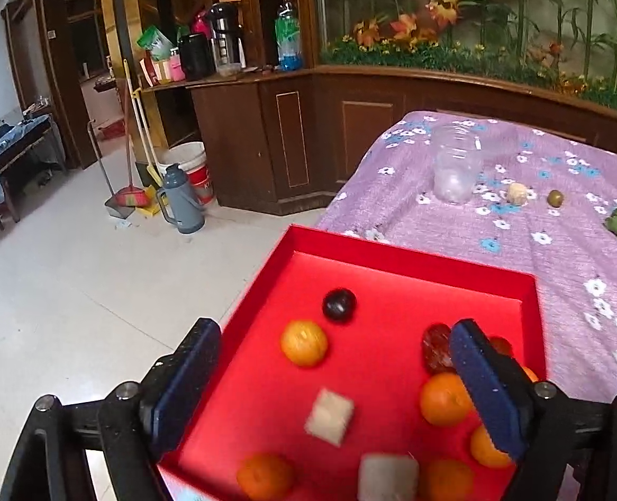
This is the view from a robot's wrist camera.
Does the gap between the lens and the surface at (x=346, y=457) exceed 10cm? yes
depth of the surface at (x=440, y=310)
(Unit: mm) approximately 259mm
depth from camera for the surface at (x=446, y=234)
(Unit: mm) approximately 343mm
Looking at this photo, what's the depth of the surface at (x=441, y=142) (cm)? approximately 34.4cm
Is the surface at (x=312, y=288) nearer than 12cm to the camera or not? no
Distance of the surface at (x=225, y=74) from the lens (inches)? approximately 52.3in
